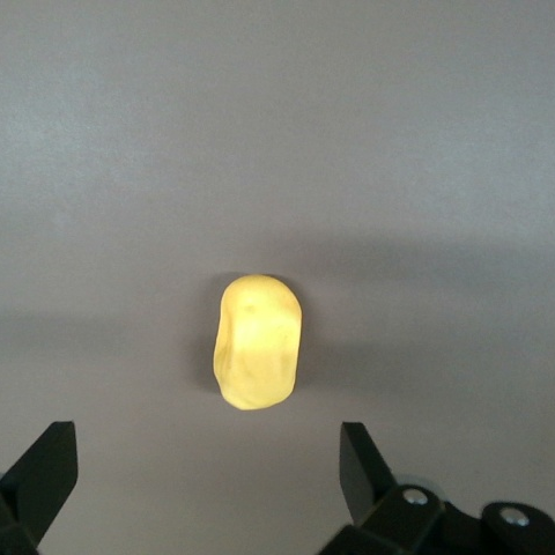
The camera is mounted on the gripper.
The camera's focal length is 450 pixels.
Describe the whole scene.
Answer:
A single smooth, pale yellow lump rests on a plain grey surface. Two black gripper fingers reach in from the lower corners, and soft shadows and faint glare fall across the surface.
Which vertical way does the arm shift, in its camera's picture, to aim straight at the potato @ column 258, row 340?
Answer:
Camera frame says up.
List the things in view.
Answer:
A yellow lump, a grey surface and two black gripper fingers with some silver screws are in view.
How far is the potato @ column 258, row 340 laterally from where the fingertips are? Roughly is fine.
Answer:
Something like 24 millimeters to the right.
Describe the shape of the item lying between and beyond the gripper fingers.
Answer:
It is a rounded, slightly lumpy oblong.
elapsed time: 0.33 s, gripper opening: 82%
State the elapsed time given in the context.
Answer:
0.33 s
